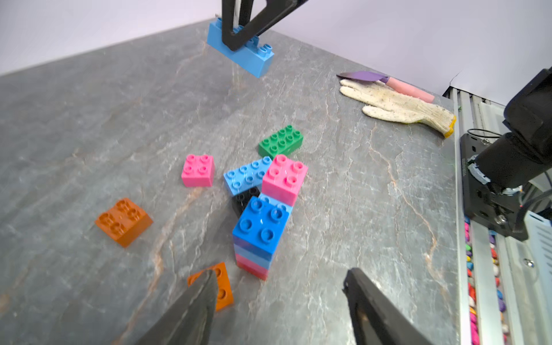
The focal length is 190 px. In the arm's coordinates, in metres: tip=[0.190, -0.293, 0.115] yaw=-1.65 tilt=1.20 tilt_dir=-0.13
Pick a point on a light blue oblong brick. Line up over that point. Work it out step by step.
Light blue oblong brick: at (242, 50)
Going straight down, the gripper lands at: (265, 313)
Gap right in the image: about -0.038 m
Gap up in the image: about 0.172 m
Image right, in the arm's axes = (cos(yaw), sin(yaw)) = (cos(-1.65), sin(-1.65)) = (-0.079, -0.997)
Image up, in the arm's axes = (-sin(yaw), cos(yaw)) = (0.997, -0.079)
Move = gap right * image right + gap up * image up = -0.038 * (-0.079, -0.997) + 0.172 * (0.997, -0.079) = (0.174, 0.024) m
Target = tip + move = (0.190, -0.293) + (0.174, 0.024) = (0.364, -0.269) m
Length of the move = sqrt(0.174^2 + 0.024^2) = 0.176 m
Lined up already (within 0.02 m)? 0.176 >= 0.02, so no
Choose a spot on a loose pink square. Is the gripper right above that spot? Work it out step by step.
Loose pink square: at (197, 170)
Going straight down, the gripper lands at: (265, 313)
Gap right in the image: about -0.087 m
Gap up in the image: about 0.127 m
Image right, in the arm's axes = (cos(yaw), sin(yaw)) = (cos(-1.65), sin(-1.65)) = (-0.079, -0.997)
Image up, in the arm's axes = (-sin(yaw), cos(yaw)) = (0.997, -0.079)
Move = gap right * image right + gap up * image up = -0.087 * (-0.079, -0.997) + 0.127 * (0.997, -0.079) = (0.133, 0.077) m
Target = tip + move = (0.190, -0.293) + (0.133, 0.077) = (0.323, -0.216) m
Length of the move = sqrt(0.133^2 + 0.077^2) = 0.154 m
Lined up (within 0.02 m)? 0.154 >= 0.02, so no
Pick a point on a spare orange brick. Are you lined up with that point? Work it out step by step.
Spare orange brick: at (122, 220)
Going straight down, the gripper lands at: (265, 313)
Gap right in the image: about -0.143 m
Gap up in the image: about 0.065 m
Image right, in the arm's axes = (cos(yaw), sin(yaw)) = (cos(-1.65), sin(-1.65)) = (-0.079, -0.997)
Image up, in the arm's axes = (-sin(yaw), cos(yaw)) = (0.997, -0.079)
Move = gap right * image right + gap up * image up = -0.143 * (-0.079, -0.997) + 0.065 * (0.997, -0.079) = (0.076, 0.137) m
Target = tip + move = (0.190, -0.293) + (0.076, 0.137) = (0.266, -0.156) m
Length of the move = sqrt(0.076^2 + 0.137^2) = 0.157 m
Lined up (within 0.02 m)? 0.157 >= 0.02, so no
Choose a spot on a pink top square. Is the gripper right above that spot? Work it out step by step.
Pink top square: at (285, 178)
Going straight down, the gripper lands at: (265, 313)
Gap right in the image: about 0.008 m
Gap up in the image: about 0.079 m
Image right, in the arm's axes = (cos(yaw), sin(yaw)) = (cos(-1.65), sin(-1.65)) = (-0.079, -0.997)
Image up, in the arm's axes = (-sin(yaw), cos(yaw)) = (0.997, -0.079)
Move = gap right * image right + gap up * image up = 0.008 * (-0.079, -0.997) + 0.079 * (0.997, -0.079) = (0.078, -0.014) m
Target = tip + move = (0.190, -0.293) + (0.078, -0.014) = (0.268, -0.307) m
Length of the move = sqrt(0.078^2 + (-0.014)^2) = 0.079 m
Lined up (within 0.02 m)? 0.079 >= 0.02, so no
